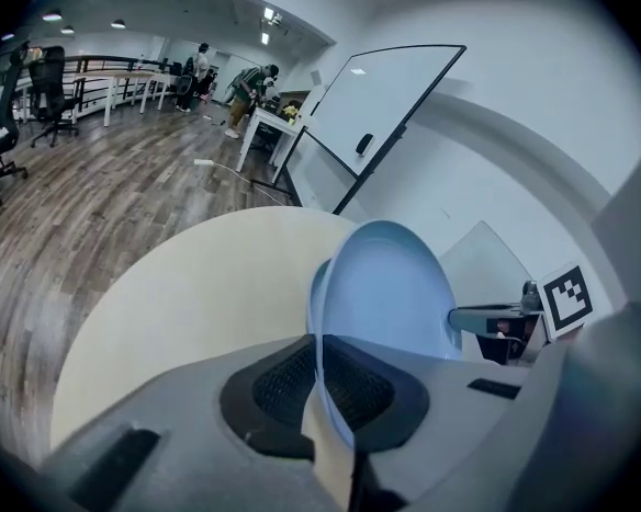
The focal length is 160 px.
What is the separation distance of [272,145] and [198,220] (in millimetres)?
2394

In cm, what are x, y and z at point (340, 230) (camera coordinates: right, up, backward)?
(5.5, 6.8, -44.2)

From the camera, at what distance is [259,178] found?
200.2 cm

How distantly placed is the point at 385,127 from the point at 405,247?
2.474 ft

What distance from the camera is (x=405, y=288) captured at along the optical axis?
19.7 centimetres

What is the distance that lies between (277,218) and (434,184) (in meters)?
0.859

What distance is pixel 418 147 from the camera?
0.811 metres

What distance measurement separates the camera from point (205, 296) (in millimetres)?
152

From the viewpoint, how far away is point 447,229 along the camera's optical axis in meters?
0.674

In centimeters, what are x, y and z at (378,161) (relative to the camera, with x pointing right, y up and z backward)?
(26.7, 43.6, -68.2)

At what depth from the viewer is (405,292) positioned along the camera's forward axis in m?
0.195

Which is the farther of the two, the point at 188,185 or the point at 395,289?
the point at 188,185

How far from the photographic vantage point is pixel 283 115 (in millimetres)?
2107

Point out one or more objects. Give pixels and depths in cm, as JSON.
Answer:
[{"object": "plate", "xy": [389, 294], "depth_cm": 18.4}]

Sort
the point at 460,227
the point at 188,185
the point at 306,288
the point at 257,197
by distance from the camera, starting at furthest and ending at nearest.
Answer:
the point at 257,197
the point at 188,185
the point at 460,227
the point at 306,288

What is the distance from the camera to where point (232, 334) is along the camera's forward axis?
0.144 metres

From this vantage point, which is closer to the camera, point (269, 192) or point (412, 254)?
point (412, 254)

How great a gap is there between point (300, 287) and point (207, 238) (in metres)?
0.147
